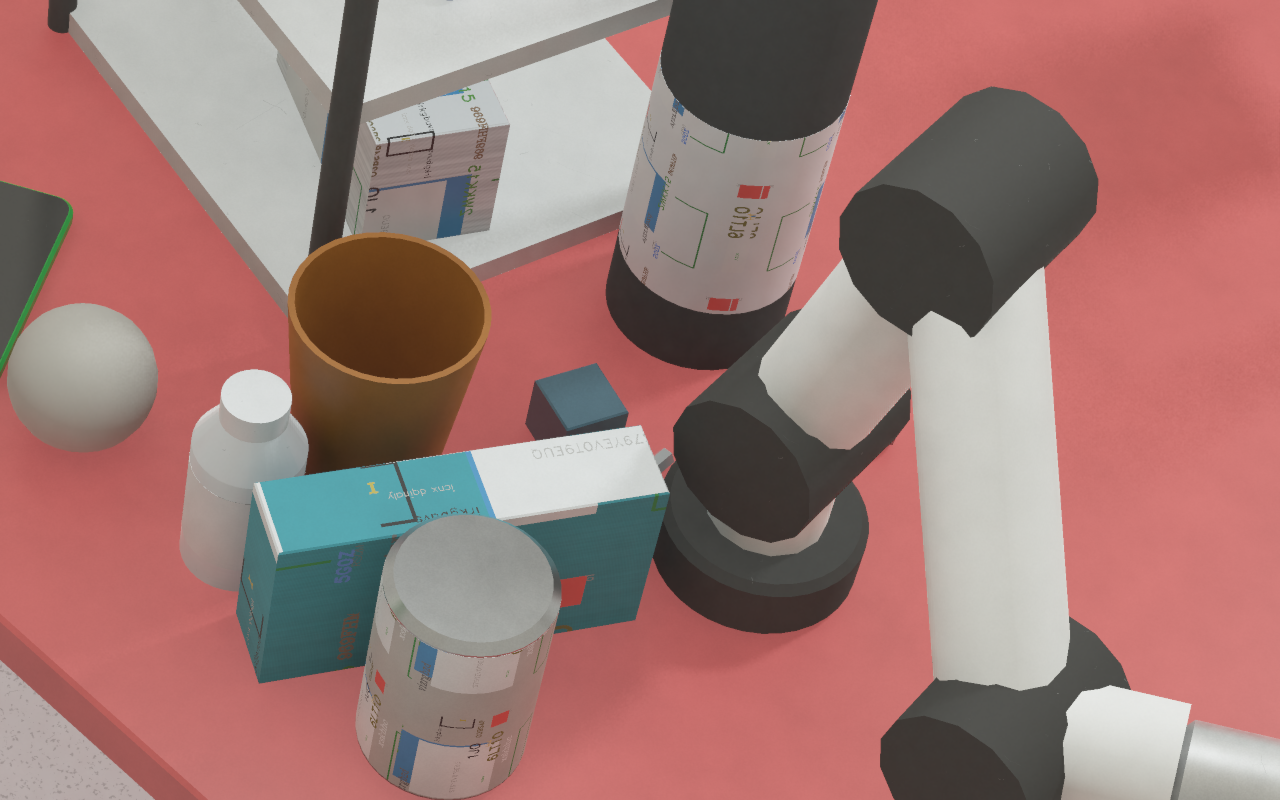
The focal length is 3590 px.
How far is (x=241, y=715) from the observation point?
1.535 metres

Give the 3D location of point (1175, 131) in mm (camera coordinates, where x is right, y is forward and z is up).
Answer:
(280, 1879, 141)

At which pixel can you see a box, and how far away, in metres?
[366, 510], 1.502 metres

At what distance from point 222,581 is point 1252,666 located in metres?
0.472

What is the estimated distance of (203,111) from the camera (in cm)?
175.0

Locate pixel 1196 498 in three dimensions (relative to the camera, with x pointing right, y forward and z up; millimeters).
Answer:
(265, 1710, -47)

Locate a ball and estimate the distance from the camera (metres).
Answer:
[82, 377], 1.566 metres

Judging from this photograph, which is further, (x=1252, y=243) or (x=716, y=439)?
(x=1252, y=243)

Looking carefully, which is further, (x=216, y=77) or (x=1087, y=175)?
(x=216, y=77)

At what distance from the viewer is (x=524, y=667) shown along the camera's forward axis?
1464mm

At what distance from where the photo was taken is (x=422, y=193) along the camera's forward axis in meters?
1.690

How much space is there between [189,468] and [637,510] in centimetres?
19.4

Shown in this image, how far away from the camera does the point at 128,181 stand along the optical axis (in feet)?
5.672

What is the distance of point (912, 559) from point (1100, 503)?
4.11 inches

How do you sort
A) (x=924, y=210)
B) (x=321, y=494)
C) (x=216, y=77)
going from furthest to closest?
(x=216, y=77) > (x=321, y=494) > (x=924, y=210)

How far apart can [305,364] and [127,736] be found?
0.175 metres

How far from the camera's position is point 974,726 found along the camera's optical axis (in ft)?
4.649

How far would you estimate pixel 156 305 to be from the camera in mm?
1680

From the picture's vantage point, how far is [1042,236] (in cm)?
141.1
